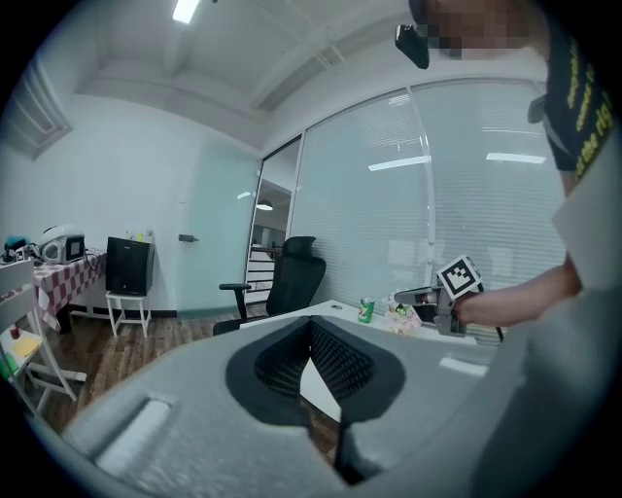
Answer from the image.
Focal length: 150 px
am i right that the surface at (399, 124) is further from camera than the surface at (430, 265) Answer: Yes.
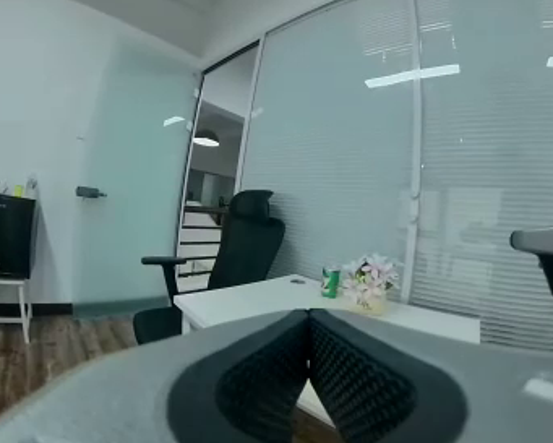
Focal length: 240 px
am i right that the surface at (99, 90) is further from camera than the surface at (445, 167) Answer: Yes.
